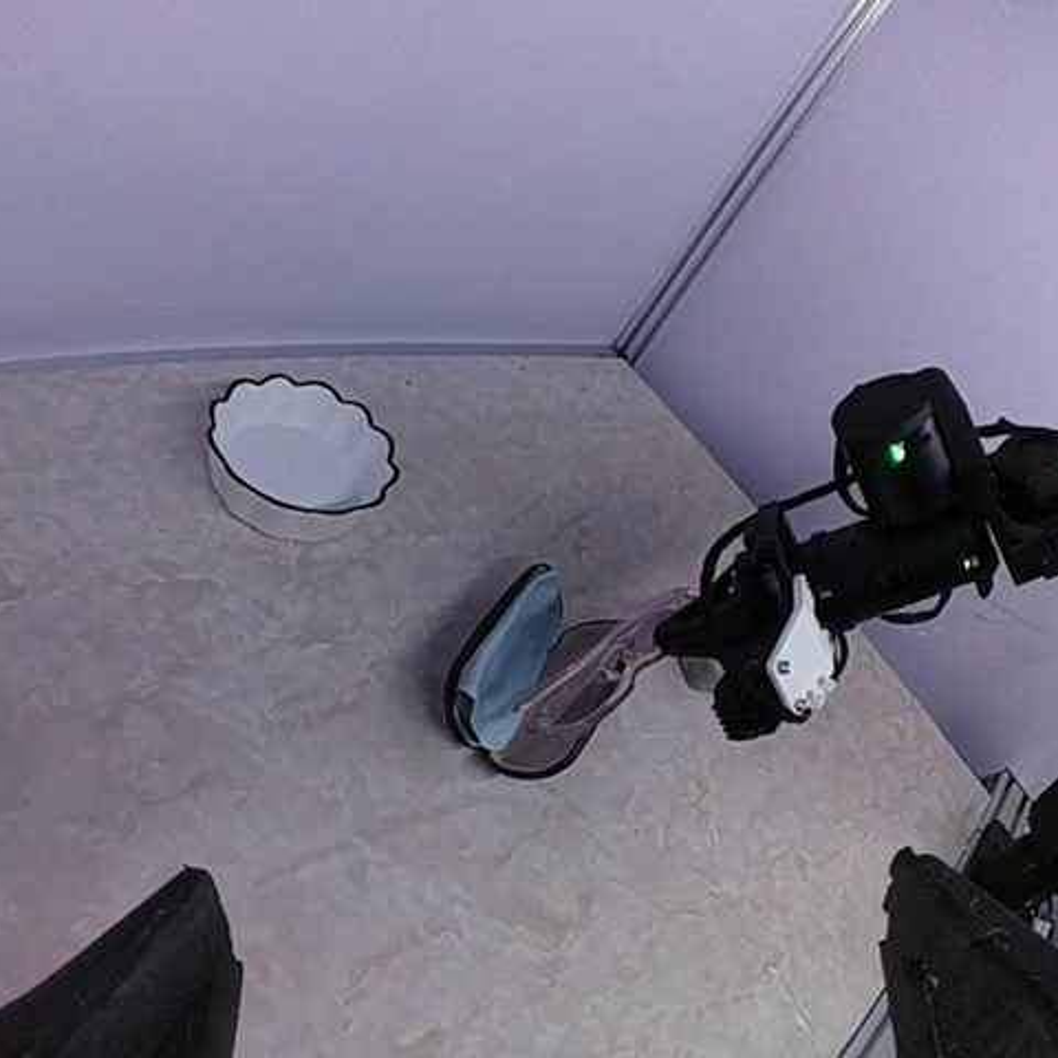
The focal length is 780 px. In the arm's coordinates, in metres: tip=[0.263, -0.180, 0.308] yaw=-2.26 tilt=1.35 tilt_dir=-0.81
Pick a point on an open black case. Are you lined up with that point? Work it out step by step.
Open black case: at (499, 686)
Going straight down, the gripper lands: below the picture
Offset right in the picture ≈ 0.106 m
Offset up in the picture ≈ 0.262 m
Picture right, in the arm's axes = (cos(yaw), sin(yaw)) = (cos(-2.26), sin(-2.26)) = (-0.636, -0.772)
Picture up, in the arm's axes = (-sin(yaw), cos(yaw)) = (0.772, -0.636)
Move = offset right · picture right + offset up · picture up = 0.106 · (-0.636, -0.772) + 0.262 · (0.772, -0.636) = (0.135, -0.248) m
New position = tip + move = (0.263, -0.180) + (0.135, -0.248) = (0.398, -0.428) m
Length of the move = √(0.135² + (-0.248)²) = 0.282 m
Lined up (within 0.02 m)? 0.282 ≥ 0.02, so no
